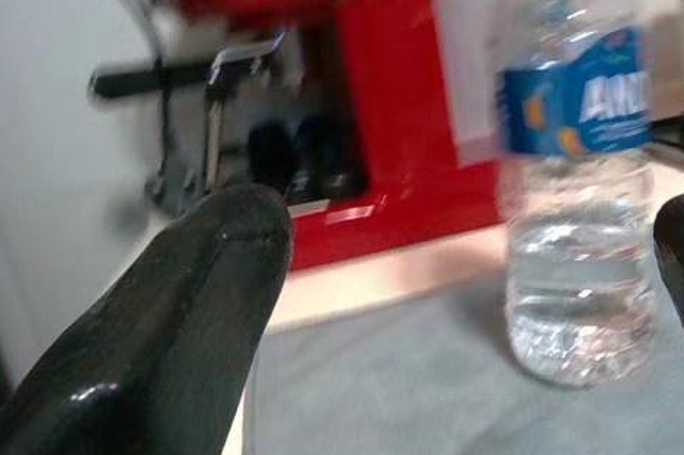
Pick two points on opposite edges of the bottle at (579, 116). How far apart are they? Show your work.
Real span ≈ 5.4 cm
Opposite edges: (499, 119), (645, 114)
Span in pixels = √((645 − 499)² + (119 − 114)²) = 146 px
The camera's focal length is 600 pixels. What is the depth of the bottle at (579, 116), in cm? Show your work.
Distance from the camera = focal length × real span ÷ span in pixels = 600 × 5.4 ÷ 146 = 22.2 cm
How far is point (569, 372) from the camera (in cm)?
24.5
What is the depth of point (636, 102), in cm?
22.1
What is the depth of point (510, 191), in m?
0.245
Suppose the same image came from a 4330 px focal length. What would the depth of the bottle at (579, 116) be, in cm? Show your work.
Distance from the camera = focal length × real span ÷ span in pixels = 4330 × 5.4 ÷ 146 = 160.2 cm
